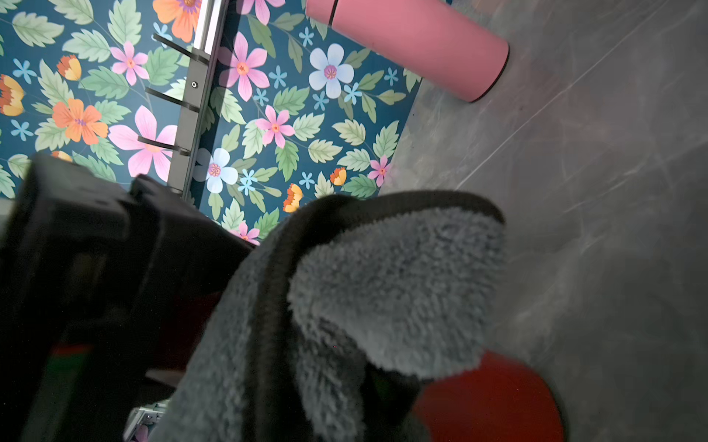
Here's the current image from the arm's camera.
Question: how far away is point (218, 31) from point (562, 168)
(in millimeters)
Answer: Estimated: 528 millimeters.

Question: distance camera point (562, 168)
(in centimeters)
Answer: About 18.0 centimeters from the camera.

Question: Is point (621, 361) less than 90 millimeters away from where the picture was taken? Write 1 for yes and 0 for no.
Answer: 0

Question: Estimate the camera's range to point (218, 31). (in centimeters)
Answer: 42.9 centimeters, roughly.

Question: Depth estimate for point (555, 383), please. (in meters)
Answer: 0.147 meters, roughly.

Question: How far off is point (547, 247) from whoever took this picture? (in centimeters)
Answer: 17.4 centimeters from the camera.

